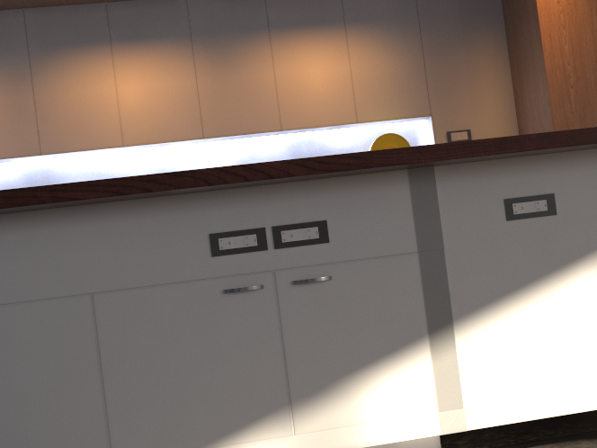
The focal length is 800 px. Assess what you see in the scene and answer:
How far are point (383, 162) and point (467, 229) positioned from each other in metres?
0.36

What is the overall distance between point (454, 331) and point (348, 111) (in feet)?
9.61

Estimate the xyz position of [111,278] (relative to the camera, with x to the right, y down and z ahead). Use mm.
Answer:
(-530, 155, 2302)

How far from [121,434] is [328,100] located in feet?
10.5

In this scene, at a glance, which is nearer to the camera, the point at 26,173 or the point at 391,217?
the point at 391,217

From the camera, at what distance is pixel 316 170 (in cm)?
224

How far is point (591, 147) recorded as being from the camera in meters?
2.40

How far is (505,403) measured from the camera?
2.36 meters

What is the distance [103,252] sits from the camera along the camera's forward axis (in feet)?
7.57

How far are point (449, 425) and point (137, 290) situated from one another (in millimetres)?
1000

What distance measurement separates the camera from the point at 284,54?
16.7ft

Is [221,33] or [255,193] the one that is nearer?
[255,193]

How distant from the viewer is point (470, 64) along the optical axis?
517 centimetres

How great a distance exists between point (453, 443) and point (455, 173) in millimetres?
941

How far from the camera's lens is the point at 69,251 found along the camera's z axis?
230 centimetres

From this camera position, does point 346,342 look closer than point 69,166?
Yes

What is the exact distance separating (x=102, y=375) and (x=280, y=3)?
339 centimetres

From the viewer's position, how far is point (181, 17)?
5060 millimetres

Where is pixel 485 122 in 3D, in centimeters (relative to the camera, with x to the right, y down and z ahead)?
(122, -66, 516)

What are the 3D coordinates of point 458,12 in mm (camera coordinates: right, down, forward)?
(1048, -1384, 5190)

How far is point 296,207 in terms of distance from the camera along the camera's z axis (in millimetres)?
2353
